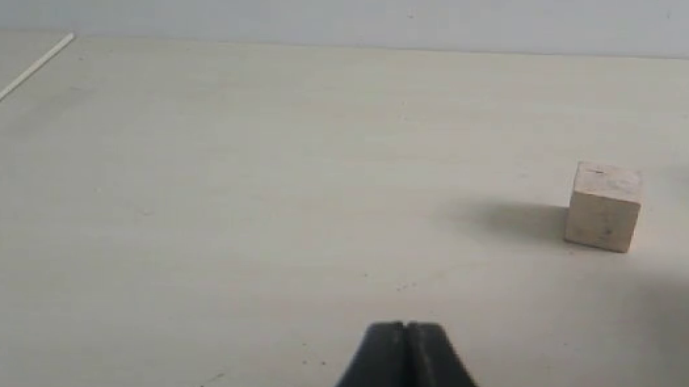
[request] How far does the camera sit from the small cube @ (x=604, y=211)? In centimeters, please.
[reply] 39.7 cm
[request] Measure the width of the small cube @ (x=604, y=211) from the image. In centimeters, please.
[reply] 4.0 cm
